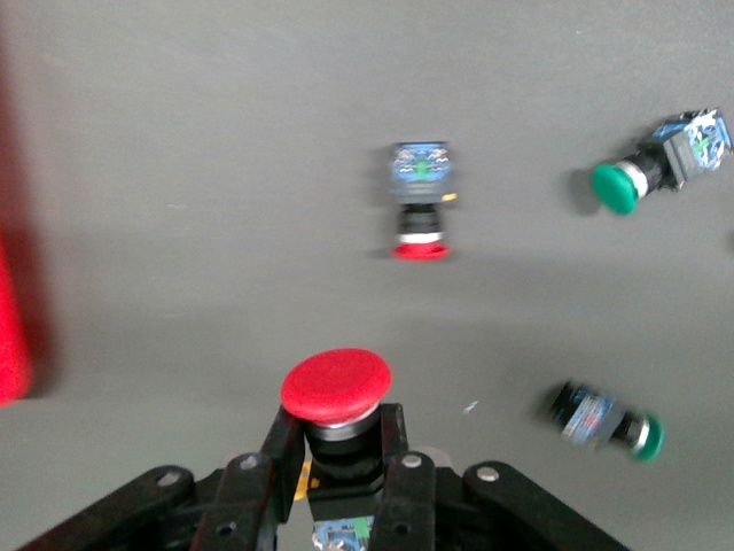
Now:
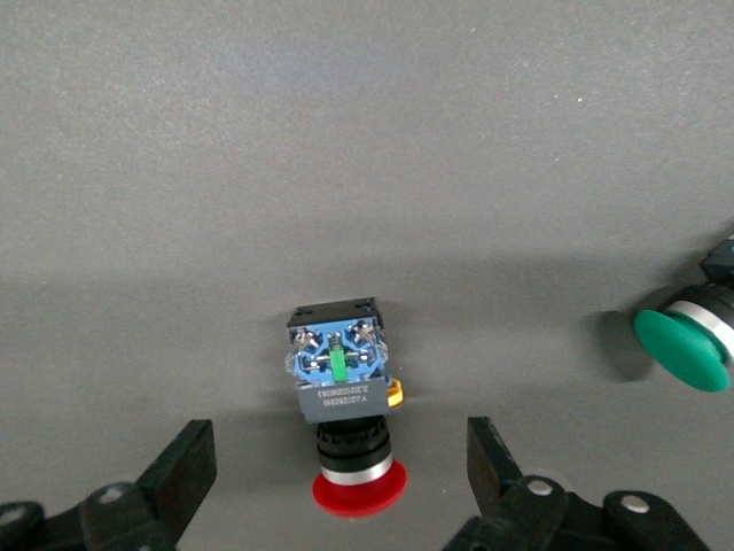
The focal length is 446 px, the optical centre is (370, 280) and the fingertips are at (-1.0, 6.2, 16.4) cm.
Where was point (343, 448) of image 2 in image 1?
[415, 220]
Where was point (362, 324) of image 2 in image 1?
[439, 149]
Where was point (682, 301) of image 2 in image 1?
[622, 161]
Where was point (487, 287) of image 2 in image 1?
[509, 145]
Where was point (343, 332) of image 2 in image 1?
[426, 151]
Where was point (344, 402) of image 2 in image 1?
[419, 192]
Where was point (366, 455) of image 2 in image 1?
[427, 226]
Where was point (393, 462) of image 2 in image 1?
[442, 237]
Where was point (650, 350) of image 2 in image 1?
[597, 190]
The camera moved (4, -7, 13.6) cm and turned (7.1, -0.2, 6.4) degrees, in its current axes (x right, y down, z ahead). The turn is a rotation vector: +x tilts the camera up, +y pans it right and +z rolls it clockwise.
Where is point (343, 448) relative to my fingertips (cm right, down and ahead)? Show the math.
Same point in image 1: (415, 220)
Lens distortion: small
With the camera's turn undone = (415, 220) rotated by (-7.1, 0.2, -6.4) degrees = (412, 271)
Parallax in y = 271 - 448 = -177 px
Pixels from centre = 271 - 280 = -9 px
Depth = (focal length × move down - pixels from centre × move ahead) / parallax = (446 × (-7) - (-9) × 13.6) / (-177) = (-3122 - (-122.4)) / (-177) = -2999.6 / (-177) = 16.9 cm
Right of the camera = (x - centre x) × depth / focal length = (343 - 370) × 16.9 / 446 = -1.0 cm
Down from the camera = (y - centre y) × depth / focal length = (448 - 280) × 16.9 / 446 = 6.4 cm
Offset = (right, down, depth) - fingertips = (-1.0, 6.4, 16.9) - (-1.0, 6.2, 16.4) = (0.0, 0.2, 0.5) cm
Between the fingers? yes
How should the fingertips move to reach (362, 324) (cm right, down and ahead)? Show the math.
Same point in image 1: (439, 149)
Lens distortion: small
With the camera's turn undone = (439, 149) rotated by (-7.1, 0.2, -6.4) degrees = (427, 200)
Parallax in y = 200 - 324 = -124 px
Pixels from centre = 200 - 280 = -80 px
Depth = (focal length × move down - pixels from centre × move ahead) / parallax = (446 × (-7) - (-80) × 13.6) / (-124) = (-3122 - (-1088)) / (-124) = -2034 / (-124) = 16.4 cm
Right of the camera = (x - centre x) × depth / focal length = (362 - 370) × 16.4 / 446 = -0.3 cm
Down from the camera = (y - centre y) × depth / focal length = (324 - 280) × 16.4 / 446 = 1.6 cm
Offset = (right, down, depth) - fingertips = (-0.3, 1.6, 16.4) - (-1.0, 6.2, 16.4) = (0.7, -4.6, 0.0) cm
Between the fingers? no
